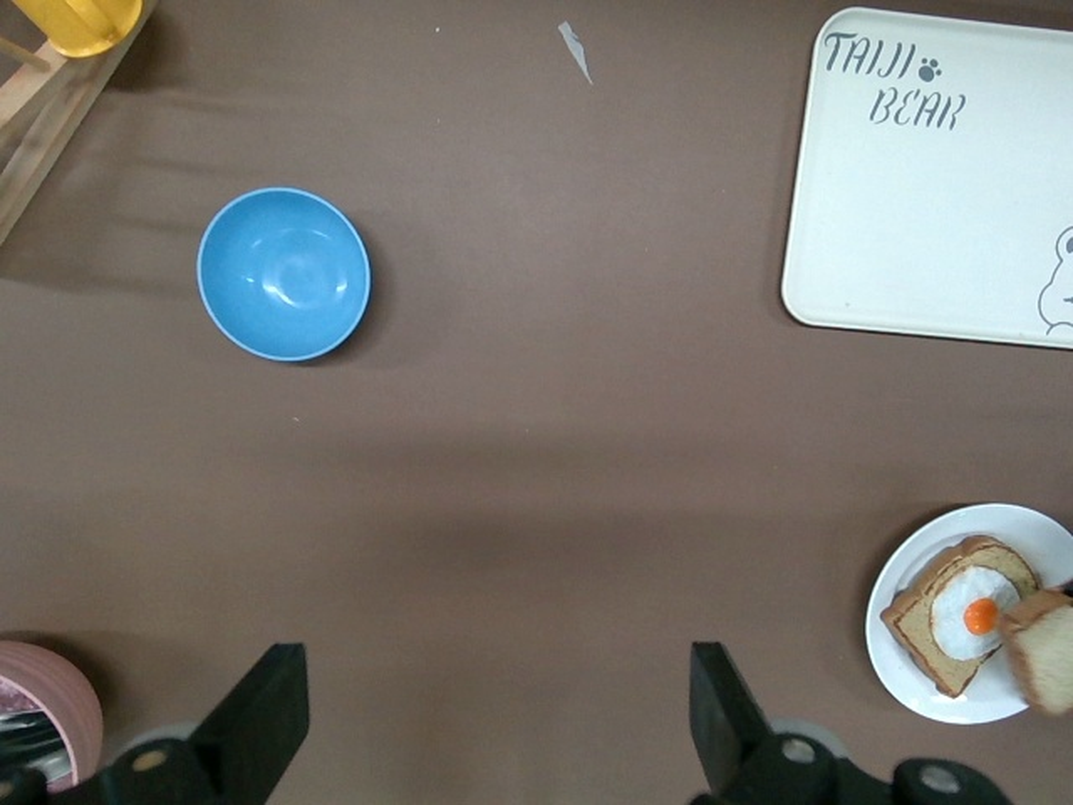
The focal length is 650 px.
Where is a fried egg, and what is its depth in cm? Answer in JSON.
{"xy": [978, 594], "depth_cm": 60.5}
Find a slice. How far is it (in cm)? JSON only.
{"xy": [907, 616], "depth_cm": 60.3}
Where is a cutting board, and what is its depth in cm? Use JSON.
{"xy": [933, 210], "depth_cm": 57.5}
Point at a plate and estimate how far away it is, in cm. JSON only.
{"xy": [1030, 532], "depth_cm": 60.6}
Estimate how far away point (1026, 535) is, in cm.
60.8
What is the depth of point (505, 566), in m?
0.612
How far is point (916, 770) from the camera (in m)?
0.097
